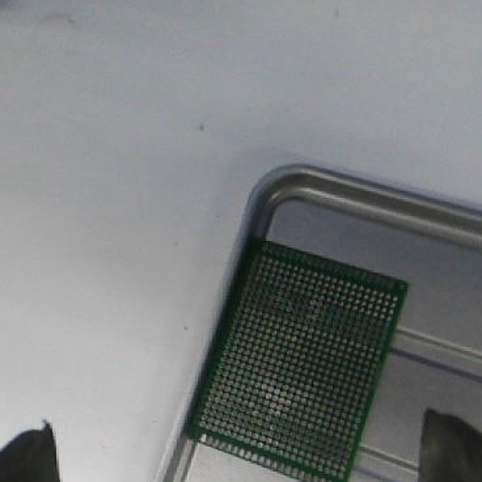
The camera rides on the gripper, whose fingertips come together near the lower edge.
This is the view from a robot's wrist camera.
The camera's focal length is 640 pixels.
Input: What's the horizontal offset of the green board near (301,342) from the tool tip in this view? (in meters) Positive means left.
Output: -0.024
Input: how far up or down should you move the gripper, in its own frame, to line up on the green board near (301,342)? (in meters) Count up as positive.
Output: -0.031
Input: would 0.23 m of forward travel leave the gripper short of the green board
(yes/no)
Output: no
